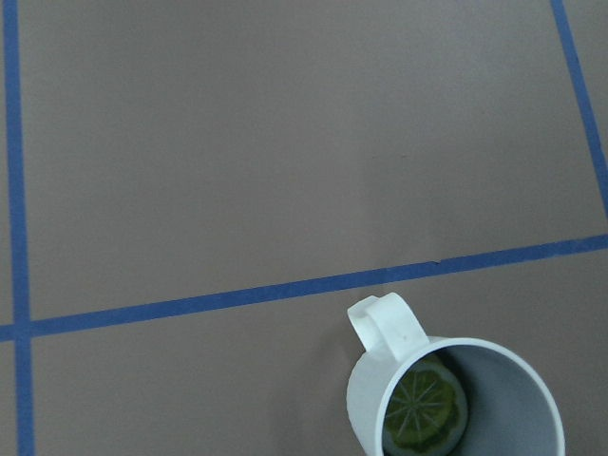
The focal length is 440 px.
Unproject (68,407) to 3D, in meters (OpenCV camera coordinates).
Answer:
(-0.124, 0.093, 0.232)

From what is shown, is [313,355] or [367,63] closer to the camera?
[313,355]

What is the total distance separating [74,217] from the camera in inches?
9.91

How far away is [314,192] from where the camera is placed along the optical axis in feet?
0.866

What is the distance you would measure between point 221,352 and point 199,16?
0.209m

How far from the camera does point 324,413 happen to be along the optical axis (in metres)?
0.240

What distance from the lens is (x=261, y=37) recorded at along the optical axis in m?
0.281

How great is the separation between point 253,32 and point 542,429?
28.2 centimetres

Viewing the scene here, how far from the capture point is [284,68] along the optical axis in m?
0.278

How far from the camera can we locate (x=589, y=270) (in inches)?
10.51

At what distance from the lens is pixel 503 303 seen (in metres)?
0.259

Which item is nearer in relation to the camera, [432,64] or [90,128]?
[90,128]

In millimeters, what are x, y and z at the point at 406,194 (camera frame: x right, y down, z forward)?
(62, -22, 268)

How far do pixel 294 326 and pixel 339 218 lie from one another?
68 mm

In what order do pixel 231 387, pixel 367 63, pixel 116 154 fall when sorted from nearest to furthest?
1. pixel 231 387
2. pixel 116 154
3. pixel 367 63

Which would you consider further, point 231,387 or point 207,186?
point 207,186

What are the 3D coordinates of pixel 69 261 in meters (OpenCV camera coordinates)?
(-0.131, 0.017, 0.247)

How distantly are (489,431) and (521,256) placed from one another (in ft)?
0.334

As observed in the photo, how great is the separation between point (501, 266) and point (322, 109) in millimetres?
144

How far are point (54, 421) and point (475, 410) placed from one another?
0.227 metres

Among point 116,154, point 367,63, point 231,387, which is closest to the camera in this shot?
point 231,387

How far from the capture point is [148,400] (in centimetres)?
23.5

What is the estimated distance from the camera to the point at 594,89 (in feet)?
0.955
